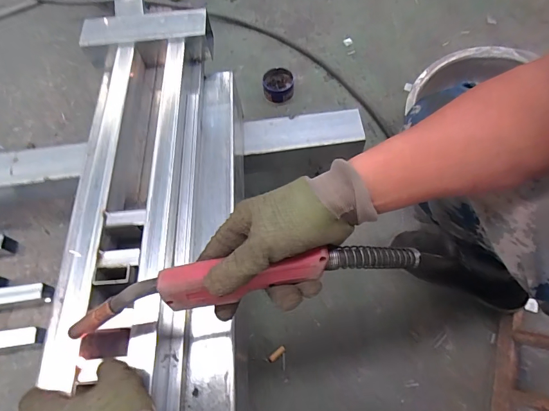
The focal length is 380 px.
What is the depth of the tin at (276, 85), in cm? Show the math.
Edge pixels: (278, 67), (278, 104)
Real size ≈ 9.5 cm
Apparent size = 104 − 67 = 37 px
Distance from the camera = focal length × real size / apparent size = 380 × 9.5 / 37 = 97.6 cm
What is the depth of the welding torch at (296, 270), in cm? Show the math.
Edge pixels: (73, 325), (420, 252)
Real size ≈ 33.1 cm
Apparent size = √((420 − 73)² + (325 − 252)²) = 355 px
Distance from the camera = focal length × real size / apparent size = 380 × 33.1 / 355 = 35.4 cm
